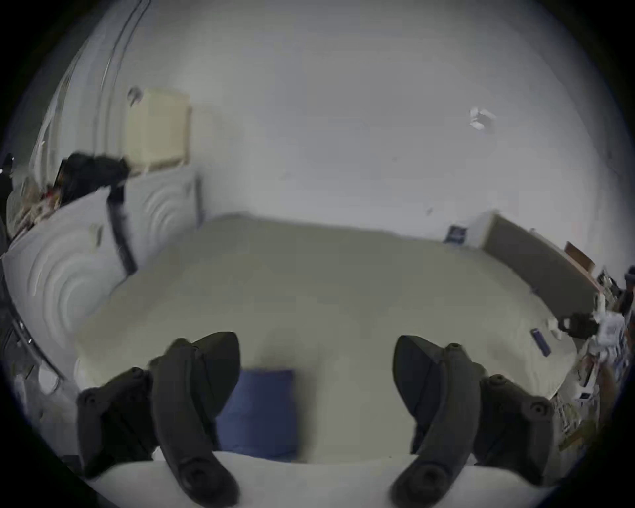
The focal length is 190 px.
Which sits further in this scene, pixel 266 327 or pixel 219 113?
pixel 219 113

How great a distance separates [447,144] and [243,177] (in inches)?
54.25

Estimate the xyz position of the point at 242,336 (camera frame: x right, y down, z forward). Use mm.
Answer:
(-180, 196, 400)

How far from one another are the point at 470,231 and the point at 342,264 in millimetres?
1198

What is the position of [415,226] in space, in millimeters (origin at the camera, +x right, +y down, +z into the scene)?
(677, -200, 1185)

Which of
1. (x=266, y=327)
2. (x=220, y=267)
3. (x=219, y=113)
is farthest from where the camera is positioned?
(x=219, y=113)

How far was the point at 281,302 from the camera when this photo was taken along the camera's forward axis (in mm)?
523

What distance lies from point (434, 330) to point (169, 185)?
133.3 cm

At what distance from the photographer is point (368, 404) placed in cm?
28.4

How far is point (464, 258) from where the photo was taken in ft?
3.248

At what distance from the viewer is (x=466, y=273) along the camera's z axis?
2.652ft

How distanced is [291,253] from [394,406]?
66.6 centimetres

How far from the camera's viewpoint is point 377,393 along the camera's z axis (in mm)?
307

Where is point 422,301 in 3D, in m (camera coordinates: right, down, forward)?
(0.376, 0.166, 0.592)

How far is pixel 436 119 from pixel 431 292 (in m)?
1.077

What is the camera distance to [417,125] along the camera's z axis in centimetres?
87.6

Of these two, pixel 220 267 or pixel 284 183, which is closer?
pixel 220 267

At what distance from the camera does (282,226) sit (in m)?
1.072

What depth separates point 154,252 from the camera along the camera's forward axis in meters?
0.720

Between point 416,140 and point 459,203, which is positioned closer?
point 416,140

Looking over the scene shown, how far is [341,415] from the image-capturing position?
0.869ft

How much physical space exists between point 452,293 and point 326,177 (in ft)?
3.027

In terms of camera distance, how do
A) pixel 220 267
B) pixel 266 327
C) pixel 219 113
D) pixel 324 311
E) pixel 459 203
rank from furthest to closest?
pixel 459 203 → pixel 219 113 → pixel 220 267 → pixel 324 311 → pixel 266 327
